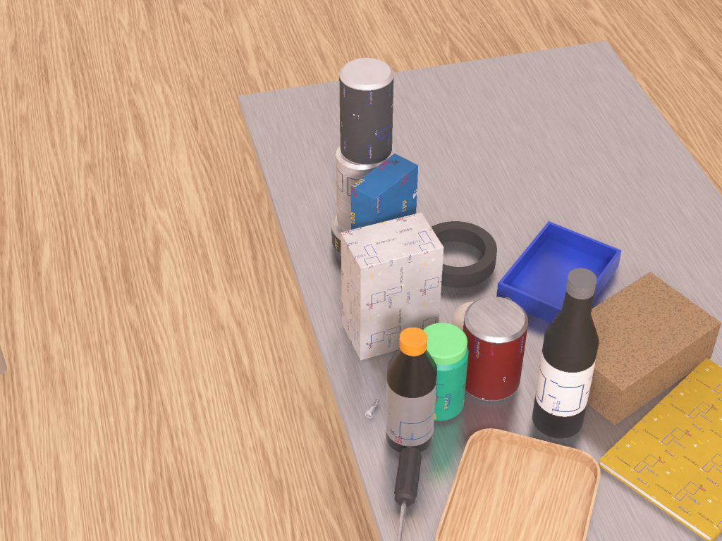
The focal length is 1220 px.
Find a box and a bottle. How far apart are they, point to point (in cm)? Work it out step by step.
Box: pixel (646, 345), depth ≈ 143.5 cm
Bottle: pixel (411, 393), depth ≈ 132.4 cm
Offset across the image ≈ 28.5 cm
Depth offset = 143.5 - 132.4 = 11.1 cm
Total distance = sqrt(offset across the image^2 + depth offset^2) = sqrt(28.5^2 + 11.1^2) = 30.6 cm
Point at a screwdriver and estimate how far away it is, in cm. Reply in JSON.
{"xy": [407, 482], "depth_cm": 134.1}
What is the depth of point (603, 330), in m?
1.452
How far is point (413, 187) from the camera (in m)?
1.513
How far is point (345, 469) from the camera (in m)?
2.227
